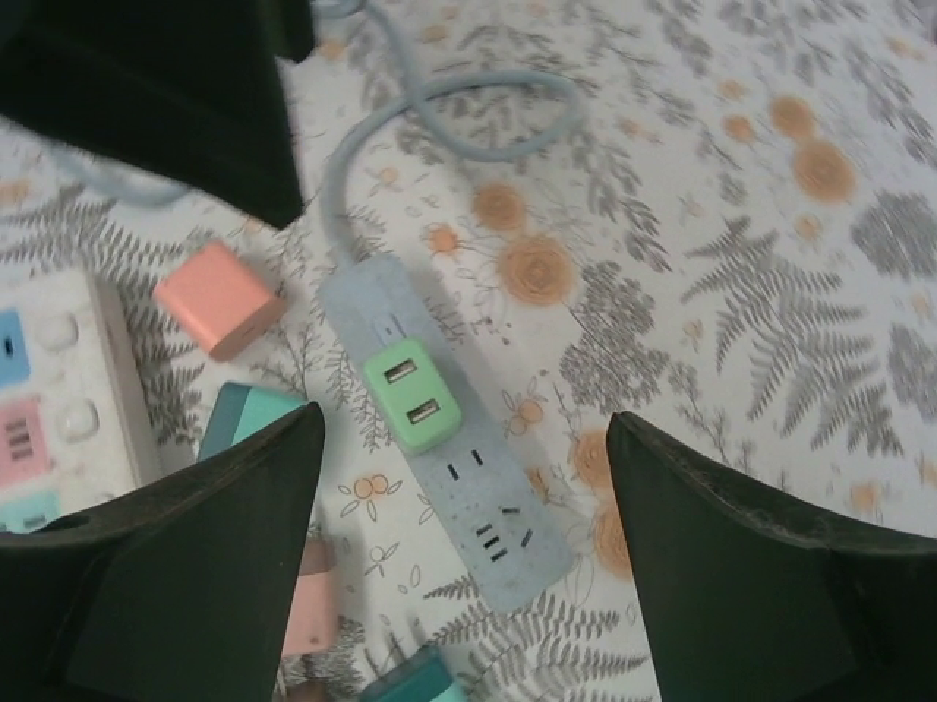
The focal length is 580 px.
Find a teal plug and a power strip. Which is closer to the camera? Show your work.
Teal plug: pixel (412, 394), depth ~ 22.1 cm
Power strip: pixel (508, 541), depth ~ 25.5 cm
Depths: 22.1 < 25.5
Answer: teal plug
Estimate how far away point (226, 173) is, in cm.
15.0
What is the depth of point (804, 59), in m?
0.372
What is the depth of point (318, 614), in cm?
24.2
